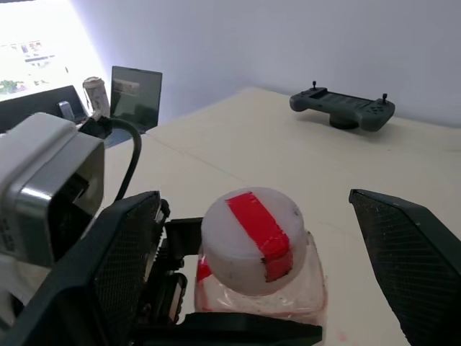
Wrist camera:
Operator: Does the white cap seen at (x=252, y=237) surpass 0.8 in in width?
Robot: Yes
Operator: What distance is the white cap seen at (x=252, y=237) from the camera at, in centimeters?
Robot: 8.7
